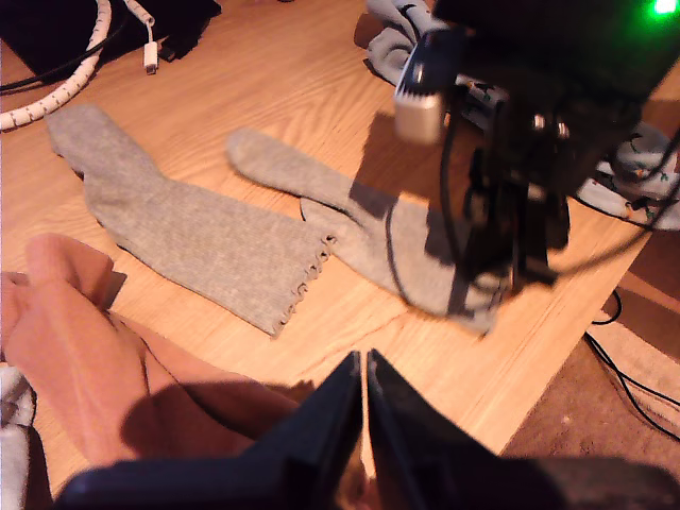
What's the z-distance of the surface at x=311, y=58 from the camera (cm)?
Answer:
45.7
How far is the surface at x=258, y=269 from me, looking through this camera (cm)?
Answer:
32.9
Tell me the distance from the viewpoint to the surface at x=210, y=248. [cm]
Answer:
33.0
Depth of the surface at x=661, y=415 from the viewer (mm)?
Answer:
1117
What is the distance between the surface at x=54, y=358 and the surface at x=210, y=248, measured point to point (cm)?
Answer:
11.6
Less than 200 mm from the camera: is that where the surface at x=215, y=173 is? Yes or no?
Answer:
No
